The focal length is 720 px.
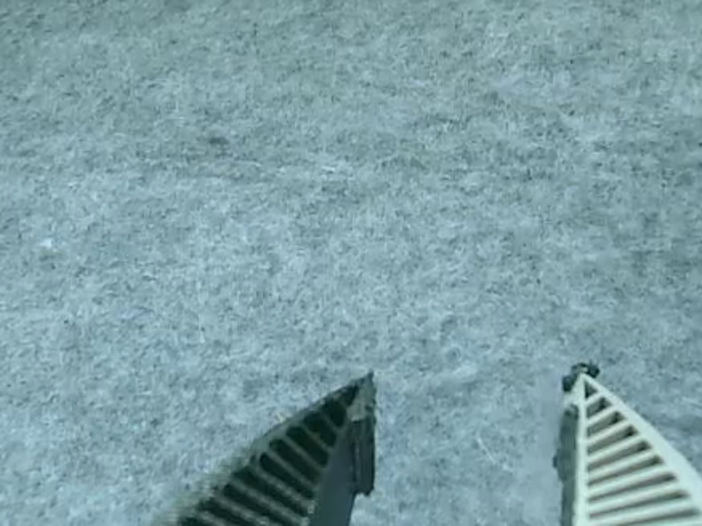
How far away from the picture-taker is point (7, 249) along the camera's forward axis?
0.747 feet

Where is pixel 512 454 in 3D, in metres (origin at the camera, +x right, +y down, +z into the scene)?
(0.036, 0.043, 0.159)

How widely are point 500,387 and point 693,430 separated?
0.042 metres

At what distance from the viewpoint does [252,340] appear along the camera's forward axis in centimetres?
19.1

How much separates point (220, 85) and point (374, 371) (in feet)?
0.366

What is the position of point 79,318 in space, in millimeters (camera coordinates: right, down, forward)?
(-76, 16, 209)

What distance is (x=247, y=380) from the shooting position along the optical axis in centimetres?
18.6

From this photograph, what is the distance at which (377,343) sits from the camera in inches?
7.09

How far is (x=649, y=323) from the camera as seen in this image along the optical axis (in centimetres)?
16.4

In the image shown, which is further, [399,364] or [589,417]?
[399,364]

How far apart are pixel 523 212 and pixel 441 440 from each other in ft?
0.204

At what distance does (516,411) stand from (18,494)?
5.02 inches

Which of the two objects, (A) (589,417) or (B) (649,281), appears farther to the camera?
(B) (649,281)

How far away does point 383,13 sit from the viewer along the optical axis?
230mm

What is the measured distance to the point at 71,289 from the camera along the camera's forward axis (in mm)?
214

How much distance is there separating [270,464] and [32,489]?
0.381 ft

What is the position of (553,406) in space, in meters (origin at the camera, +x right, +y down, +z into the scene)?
(0.046, 0.033, 0.161)

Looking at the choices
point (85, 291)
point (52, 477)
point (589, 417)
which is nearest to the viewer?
point (589, 417)

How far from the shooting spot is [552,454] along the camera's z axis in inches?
6.16

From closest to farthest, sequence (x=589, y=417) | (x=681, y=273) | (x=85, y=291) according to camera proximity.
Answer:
1. (x=589, y=417)
2. (x=681, y=273)
3. (x=85, y=291)

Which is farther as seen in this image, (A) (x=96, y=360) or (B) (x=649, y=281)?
(A) (x=96, y=360)

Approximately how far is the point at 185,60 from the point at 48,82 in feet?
0.165

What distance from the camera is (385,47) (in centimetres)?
22.4
